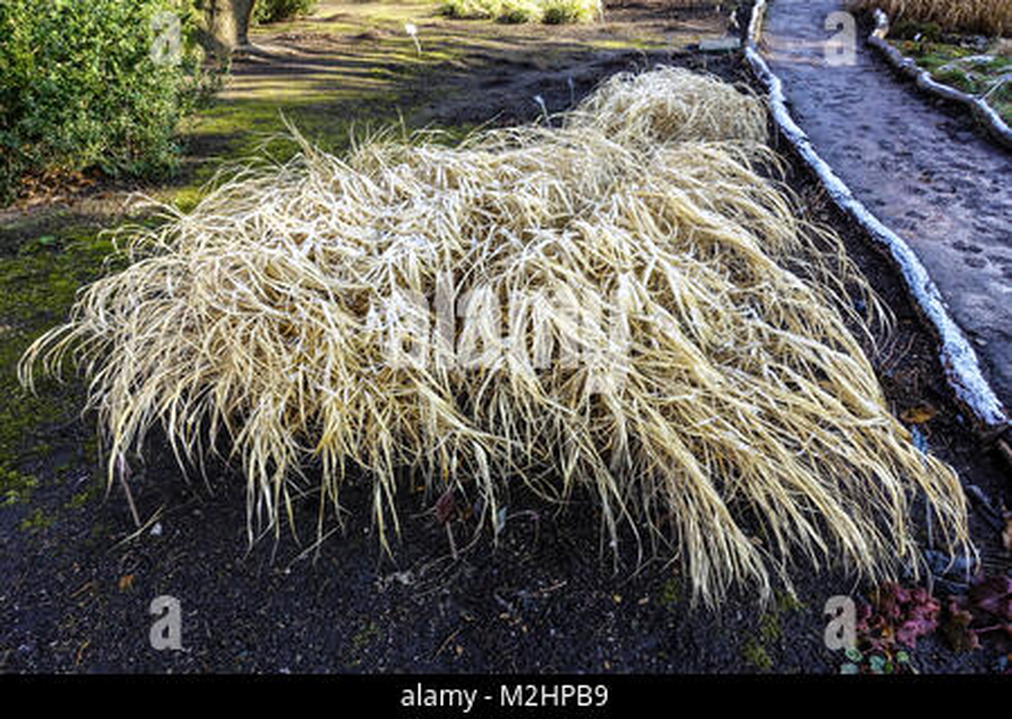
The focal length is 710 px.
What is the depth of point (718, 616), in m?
0.96
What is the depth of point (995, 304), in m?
1.53
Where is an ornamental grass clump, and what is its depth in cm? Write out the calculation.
Location: (529, 340)
Endpoints: (84, 293), (954, 475)
Size in the image = √((954 − 84)² + (475 − 293)²) = 889 px
True size ≈ 150.0 cm
Distance = focal length × true size / size in the image = 710 × 150.0 / 889 = 119.8 cm
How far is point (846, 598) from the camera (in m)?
0.98
